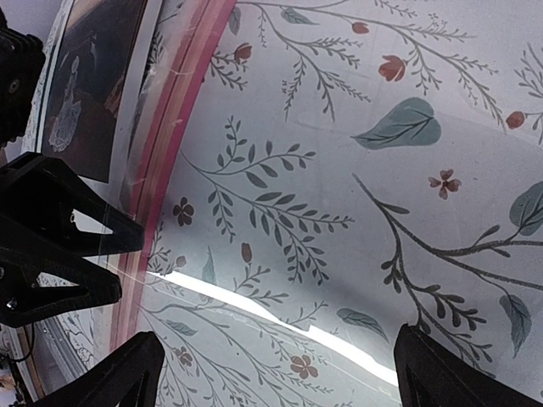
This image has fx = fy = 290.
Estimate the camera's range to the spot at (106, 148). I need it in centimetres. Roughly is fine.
20 cm
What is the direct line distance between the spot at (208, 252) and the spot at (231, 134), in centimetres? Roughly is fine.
6 cm
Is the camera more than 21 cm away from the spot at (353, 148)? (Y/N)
N
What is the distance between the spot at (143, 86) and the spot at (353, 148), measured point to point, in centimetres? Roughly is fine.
16 cm
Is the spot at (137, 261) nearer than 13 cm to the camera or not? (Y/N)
N
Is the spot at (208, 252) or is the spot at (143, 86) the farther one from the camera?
the spot at (143, 86)
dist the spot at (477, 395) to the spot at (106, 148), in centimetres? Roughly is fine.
26 cm
